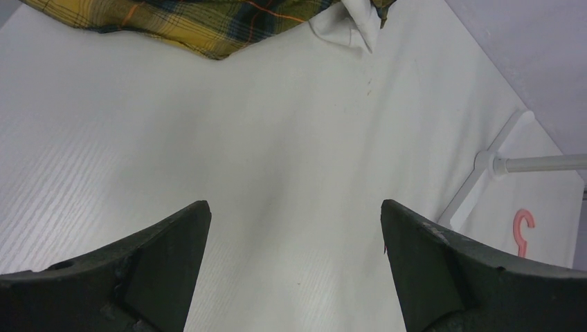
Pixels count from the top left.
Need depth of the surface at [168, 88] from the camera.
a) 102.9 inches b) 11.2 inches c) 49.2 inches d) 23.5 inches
b)
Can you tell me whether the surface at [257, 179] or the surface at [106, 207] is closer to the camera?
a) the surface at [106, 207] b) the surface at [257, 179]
a)
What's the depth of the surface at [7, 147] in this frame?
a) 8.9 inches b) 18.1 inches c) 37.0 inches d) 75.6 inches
a)
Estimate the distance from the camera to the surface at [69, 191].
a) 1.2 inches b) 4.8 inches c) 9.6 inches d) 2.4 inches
c)
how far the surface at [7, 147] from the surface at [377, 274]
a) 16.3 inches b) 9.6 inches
a)
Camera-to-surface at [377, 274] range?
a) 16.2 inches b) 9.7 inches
a)
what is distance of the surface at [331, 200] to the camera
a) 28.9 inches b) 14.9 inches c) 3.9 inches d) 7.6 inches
b)
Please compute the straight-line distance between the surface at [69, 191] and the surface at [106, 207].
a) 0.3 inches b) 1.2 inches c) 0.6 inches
b)
